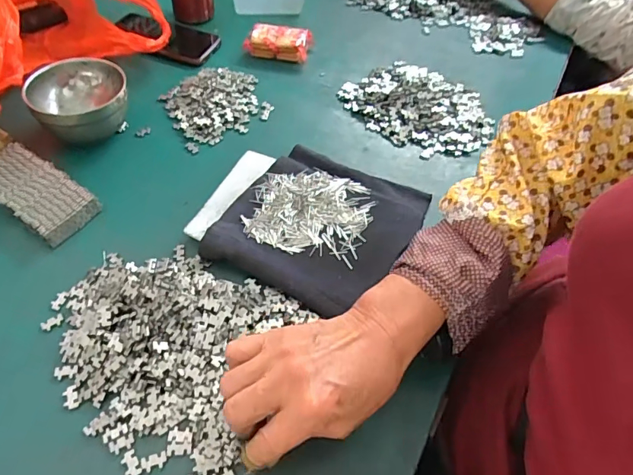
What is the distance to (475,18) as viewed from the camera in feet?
2.378

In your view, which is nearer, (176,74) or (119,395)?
(119,395)

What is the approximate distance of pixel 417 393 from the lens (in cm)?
37.5

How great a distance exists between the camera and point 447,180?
515 mm

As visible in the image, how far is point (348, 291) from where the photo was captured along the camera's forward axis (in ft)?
1.302

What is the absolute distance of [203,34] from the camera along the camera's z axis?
65.4 cm

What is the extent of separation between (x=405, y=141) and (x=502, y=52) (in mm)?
266

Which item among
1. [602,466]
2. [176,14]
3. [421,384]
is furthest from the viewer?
[176,14]

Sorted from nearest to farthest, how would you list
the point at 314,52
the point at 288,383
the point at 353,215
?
the point at 288,383
the point at 353,215
the point at 314,52

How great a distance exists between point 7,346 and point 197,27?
51.4 cm

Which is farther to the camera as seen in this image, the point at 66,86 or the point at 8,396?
the point at 66,86

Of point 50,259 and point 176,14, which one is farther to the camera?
point 176,14

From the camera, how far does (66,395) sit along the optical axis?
0.327m

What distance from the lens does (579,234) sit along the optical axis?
26.1cm

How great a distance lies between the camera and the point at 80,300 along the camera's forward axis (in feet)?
1.228

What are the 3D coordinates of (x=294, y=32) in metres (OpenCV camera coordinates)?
(-0.032, -0.285, 0.616)

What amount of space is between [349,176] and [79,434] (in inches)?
13.76

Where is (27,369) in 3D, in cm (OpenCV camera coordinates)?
(-23.3, 10.6, 33.7)

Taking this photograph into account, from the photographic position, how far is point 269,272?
0.402m

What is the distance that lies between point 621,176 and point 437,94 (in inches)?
12.36

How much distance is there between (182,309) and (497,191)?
26.6 cm

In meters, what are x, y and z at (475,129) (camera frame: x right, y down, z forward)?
(0.192, -0.132, 0.561)

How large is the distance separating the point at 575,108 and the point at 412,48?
0.391 metres
